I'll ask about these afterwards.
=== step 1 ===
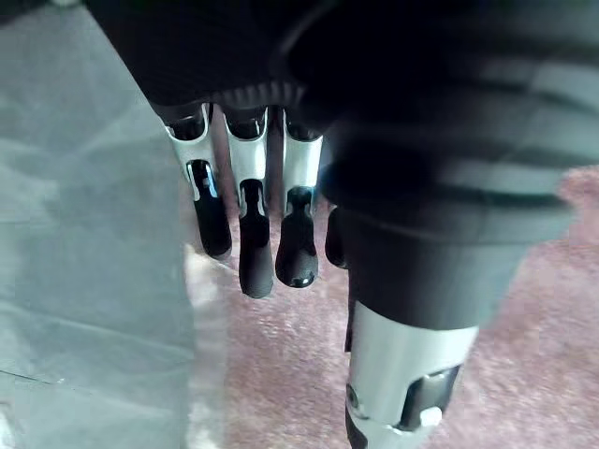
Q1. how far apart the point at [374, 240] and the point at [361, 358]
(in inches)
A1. 1.4

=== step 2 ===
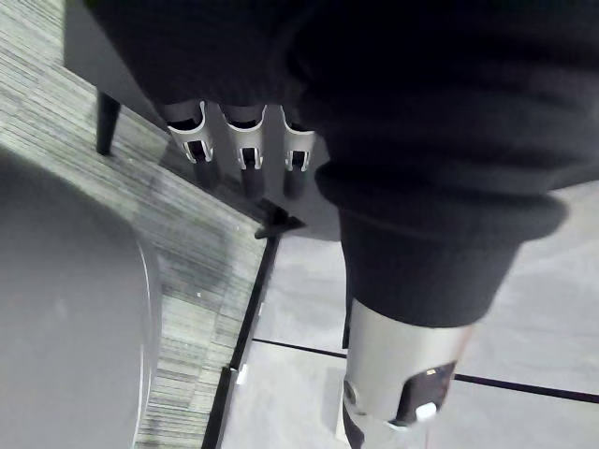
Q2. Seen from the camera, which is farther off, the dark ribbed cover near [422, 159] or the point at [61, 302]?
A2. point at [61, 302]

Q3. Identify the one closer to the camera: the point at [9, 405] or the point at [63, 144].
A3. point at [9, 405]

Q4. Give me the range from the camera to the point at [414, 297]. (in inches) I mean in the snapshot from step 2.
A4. 3.7

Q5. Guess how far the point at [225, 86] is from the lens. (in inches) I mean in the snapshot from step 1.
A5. 2.9

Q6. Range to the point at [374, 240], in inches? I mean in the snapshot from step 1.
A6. 2.4

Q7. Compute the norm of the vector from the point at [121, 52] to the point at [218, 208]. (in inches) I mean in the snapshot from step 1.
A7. 2.7

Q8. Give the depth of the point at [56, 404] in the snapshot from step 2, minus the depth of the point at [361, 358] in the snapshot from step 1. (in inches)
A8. 2.4

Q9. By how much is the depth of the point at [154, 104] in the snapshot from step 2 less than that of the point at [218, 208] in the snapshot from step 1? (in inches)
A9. 1.7

